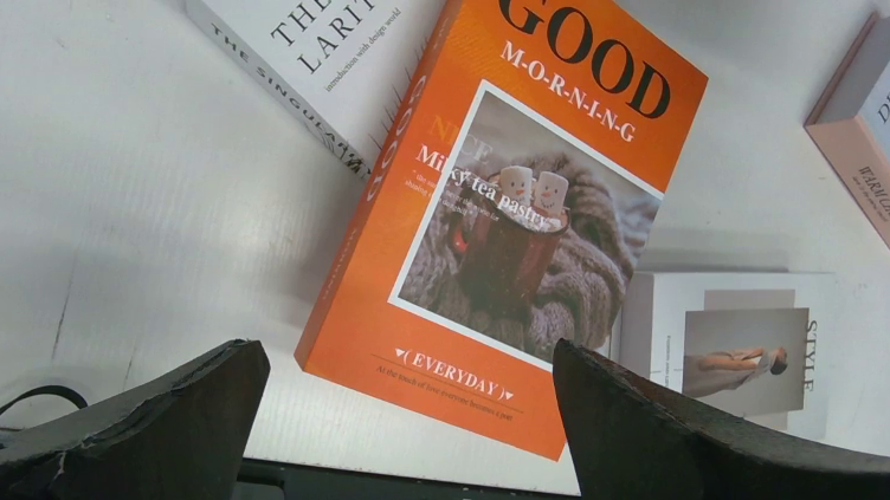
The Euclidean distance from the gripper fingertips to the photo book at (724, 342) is 37.7 cm.
